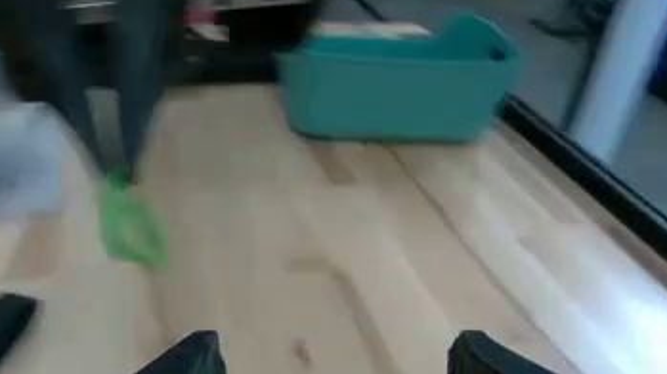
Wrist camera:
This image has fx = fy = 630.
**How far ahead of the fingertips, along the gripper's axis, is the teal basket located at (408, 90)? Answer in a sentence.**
The forward offset of the teal basket located at (408, 90) from the gripper's fingertips along the tool axis is 42.2 cm.

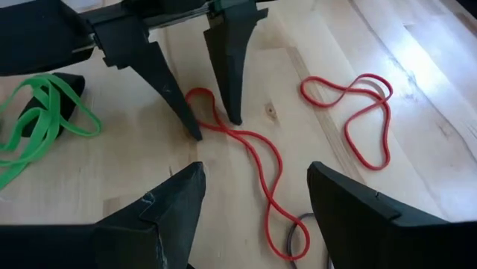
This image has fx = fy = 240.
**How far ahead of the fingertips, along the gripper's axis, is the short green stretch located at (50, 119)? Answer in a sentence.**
The forward offset of the short green stretch located at (50, 119) from the gripper's fingertips along the tool axis is 5.2 cm.

